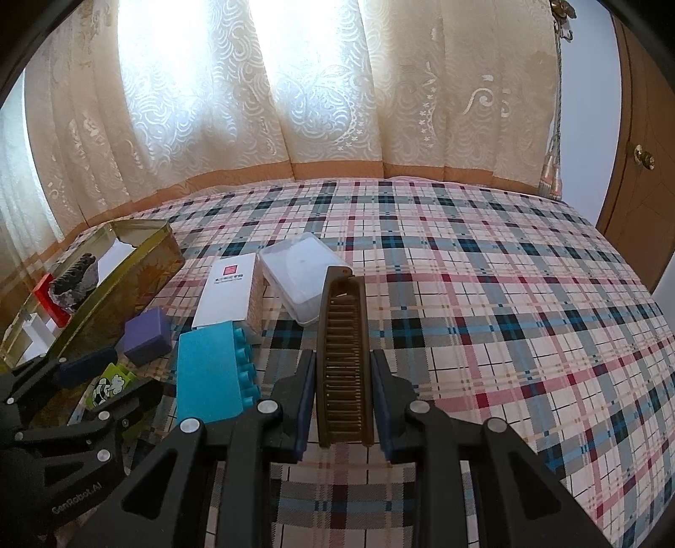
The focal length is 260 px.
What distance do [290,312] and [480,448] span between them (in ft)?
0.484

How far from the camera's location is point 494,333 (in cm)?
16.2

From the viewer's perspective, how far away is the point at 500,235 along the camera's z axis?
10.16 inches

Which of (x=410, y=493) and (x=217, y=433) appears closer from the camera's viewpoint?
(x=217, y=433)

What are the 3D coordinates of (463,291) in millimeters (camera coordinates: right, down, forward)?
(100, 1, 196)

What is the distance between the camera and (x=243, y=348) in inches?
5.31

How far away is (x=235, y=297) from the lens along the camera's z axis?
168 mm

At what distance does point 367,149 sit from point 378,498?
0.409 meters

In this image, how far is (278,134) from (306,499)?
0.429 m

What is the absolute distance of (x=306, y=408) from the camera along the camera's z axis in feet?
0.271

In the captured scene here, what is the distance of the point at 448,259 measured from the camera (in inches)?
8.94

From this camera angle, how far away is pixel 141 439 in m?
0.111

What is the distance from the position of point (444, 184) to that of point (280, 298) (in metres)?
0.318

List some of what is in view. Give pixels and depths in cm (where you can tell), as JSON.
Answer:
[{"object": "brown comb", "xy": [342, 333], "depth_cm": 12.3}, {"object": "bed", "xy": [485, 270], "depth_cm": 21.3}, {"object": "clear plastic case", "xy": [295, 274]}]

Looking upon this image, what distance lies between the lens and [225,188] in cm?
40.3

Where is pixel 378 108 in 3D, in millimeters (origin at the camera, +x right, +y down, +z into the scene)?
(55, -266, 307)

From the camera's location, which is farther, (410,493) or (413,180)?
(413,180)

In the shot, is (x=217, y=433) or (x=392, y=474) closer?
(x=217, y=433)
